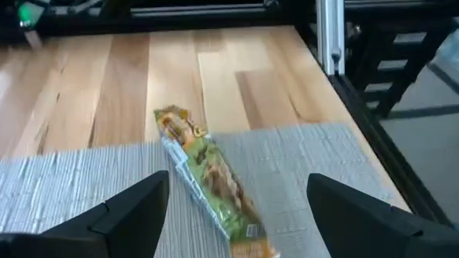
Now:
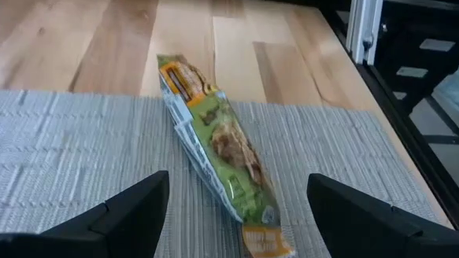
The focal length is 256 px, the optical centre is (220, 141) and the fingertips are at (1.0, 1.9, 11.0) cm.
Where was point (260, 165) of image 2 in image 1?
[242, 192]
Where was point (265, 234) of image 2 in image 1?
[251, 245]
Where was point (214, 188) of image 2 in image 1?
[210, 214]
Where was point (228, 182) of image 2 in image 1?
[218, 210]
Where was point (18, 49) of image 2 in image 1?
[44, 116]
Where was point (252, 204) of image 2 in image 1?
[236, 225]
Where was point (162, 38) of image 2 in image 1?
[157, 82]
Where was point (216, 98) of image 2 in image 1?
[204, 140]
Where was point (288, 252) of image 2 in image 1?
[273, 255]
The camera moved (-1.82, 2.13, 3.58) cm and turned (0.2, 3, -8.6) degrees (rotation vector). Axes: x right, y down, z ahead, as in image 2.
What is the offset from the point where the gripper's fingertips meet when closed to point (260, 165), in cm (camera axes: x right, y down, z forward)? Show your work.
In image 1: (242, 192)
Lens distortion: small
Without the rotation = (242, 192) rotated by (-0.2, -3, 8.6) degrees = (221, 195)
Shift in x = 221 - 260 = -39 px
Pixels from centre = 221 - 220 = 1 px
Depth = (focal length × move right - pixels from centre × move ahead) / shift = (256 × (-1.82) - 1 × 3.58) / (-39) = (-465.92 - 3.58) / (-39) = -469.5 / (-39) = 12.0 cm
Right of the camera = (x - centre x) × depth / focal length = (260 - 220) × 12.0 / 256 = 1.9 cm
Down from the camera = (y - centre y) × depth / focal length = (165 - 141) × 12.0 / 256 = 1.1 cm
From the fingertips = (right, down, depth) - fingertips = (1.9, 1.1, 12.0) - (1.0, 1.9, 11.0) = (0.9, -0.8, 1.0) cm
Between the fingers? maybe
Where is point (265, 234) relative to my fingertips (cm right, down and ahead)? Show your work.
In image 1: (251, 245)
Lens distortion: small
Without the rotation = (251, 245) rotated by (-0.2, -3, 8.6) degrees = (222, 248)
Shift in x = 222 - 265 = -43 px
Pixels from centre = 222 - 220 = 2 px
Depth = (focal length × move right - pixels from centre × move ahead) / shift = (256 × (-1.82) - 2 × 3.58) / (-43) = (-465.92 - 7.16) / (-43) = -473.08 / (-43) = 11.0 cm
Right of the camera = (x - centre x) × depth / focal length = (265 - 220) × 11.0 / 256 = 1.9 cm
Down from the camera = (y - centre y) × depth / focal length = (234 - 141) × 11.0 / 256 = 4.0 cm
From the fingertips = (right, down, depth) - fingertips = (1.9, 4.0, 11.0) - (1.0, 1.9, 11.0) = (0.9, 2.1, 0.0) cm
Between the fingers? no
